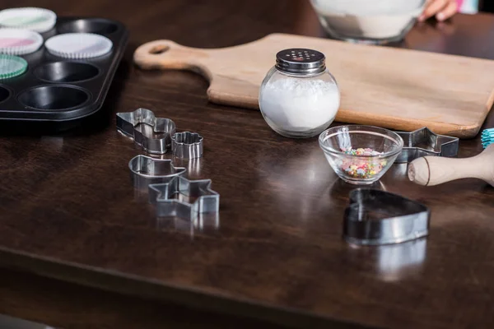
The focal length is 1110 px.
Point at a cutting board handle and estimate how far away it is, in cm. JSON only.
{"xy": [170, 57], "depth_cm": 133.9}
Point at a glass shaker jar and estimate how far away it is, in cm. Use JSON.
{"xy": [299, 94], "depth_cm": 109.9}
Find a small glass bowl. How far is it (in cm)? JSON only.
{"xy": [360, 151], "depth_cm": 105.8}
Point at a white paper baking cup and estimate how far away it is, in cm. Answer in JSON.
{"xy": [78, 45], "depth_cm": 131.9}
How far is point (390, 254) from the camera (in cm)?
94.0
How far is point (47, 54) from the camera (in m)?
1.29
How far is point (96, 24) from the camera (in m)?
1.43
